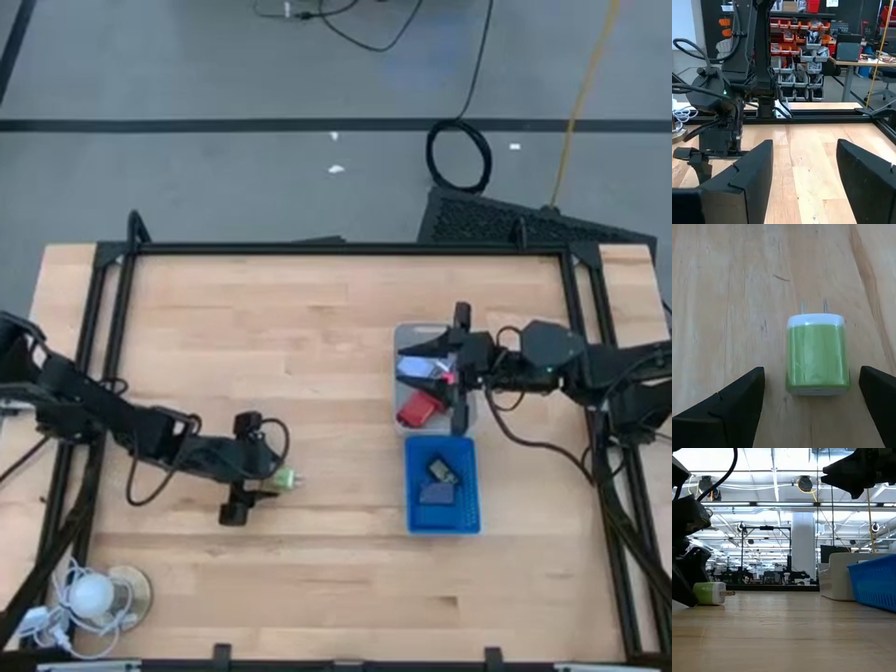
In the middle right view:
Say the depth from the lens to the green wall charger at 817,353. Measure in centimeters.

Approximately 8.5 centimeters.

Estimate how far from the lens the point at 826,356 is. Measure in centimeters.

It's 8.4 centimeters away.

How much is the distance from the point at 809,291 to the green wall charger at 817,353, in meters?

Somewhere around 0.063 meters.

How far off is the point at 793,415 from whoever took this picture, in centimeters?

Depth: 10.4 centimeters.

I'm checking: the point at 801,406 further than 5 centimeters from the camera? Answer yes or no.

yes

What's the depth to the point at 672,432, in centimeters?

3.9 centimeters, roughly.

